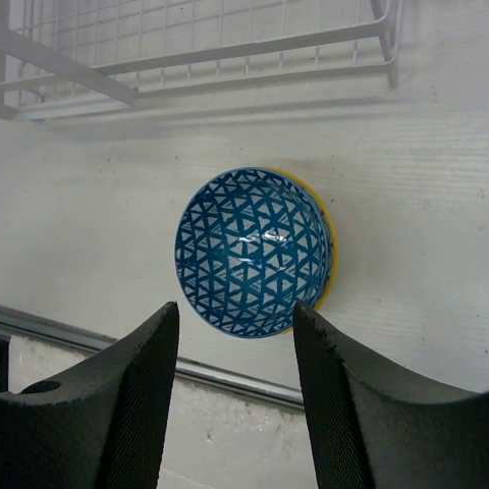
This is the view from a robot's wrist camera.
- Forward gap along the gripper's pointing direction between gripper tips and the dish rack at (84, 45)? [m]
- ~0.364 m
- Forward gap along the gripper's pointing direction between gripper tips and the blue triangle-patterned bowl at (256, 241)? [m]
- ~0.129 m
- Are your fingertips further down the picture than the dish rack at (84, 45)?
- yes
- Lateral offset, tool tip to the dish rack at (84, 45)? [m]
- 0.168 m to the left
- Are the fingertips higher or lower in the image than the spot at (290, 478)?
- higher
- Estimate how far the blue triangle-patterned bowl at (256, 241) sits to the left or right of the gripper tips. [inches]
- 0.5 in to the right
